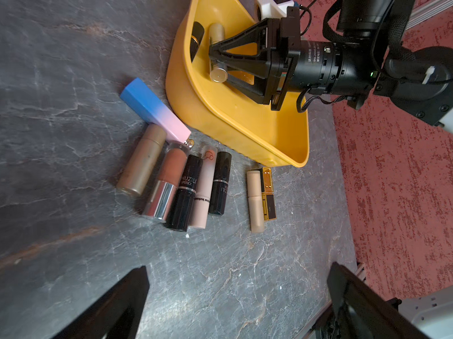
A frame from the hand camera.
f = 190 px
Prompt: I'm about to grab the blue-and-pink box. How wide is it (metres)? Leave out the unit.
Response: 0.025

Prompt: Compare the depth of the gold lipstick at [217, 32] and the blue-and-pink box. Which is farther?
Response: gold lipstick

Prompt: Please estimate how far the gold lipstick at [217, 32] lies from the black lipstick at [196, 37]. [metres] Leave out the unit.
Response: 0.035

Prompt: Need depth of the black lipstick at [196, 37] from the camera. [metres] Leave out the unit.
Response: 0.240

